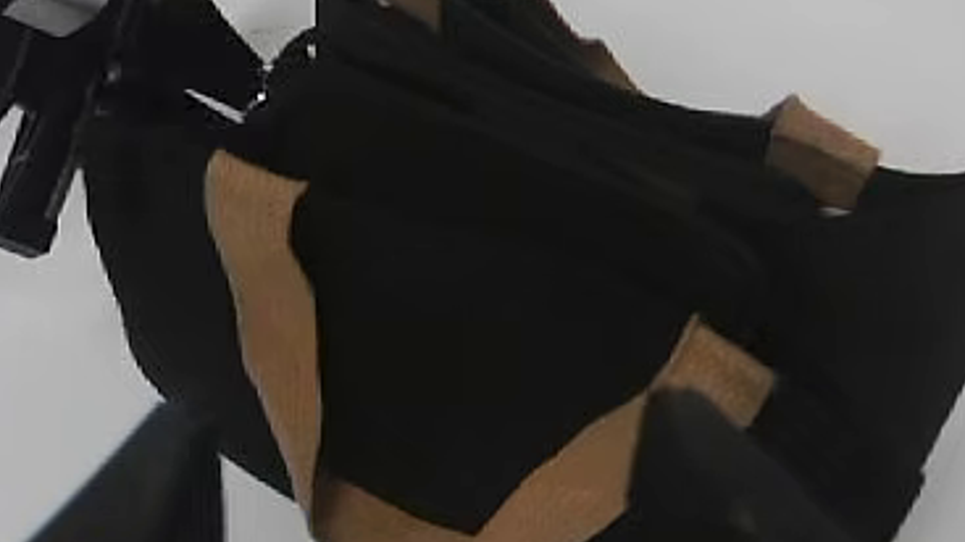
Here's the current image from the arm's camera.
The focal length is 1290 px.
* **gripper lateral delta to the bag near column 516, row 253 (cm; positive means left):** -2.6
* **the bag near column 516, row 253 along-axis offset from fingertips (cm):** 19.5
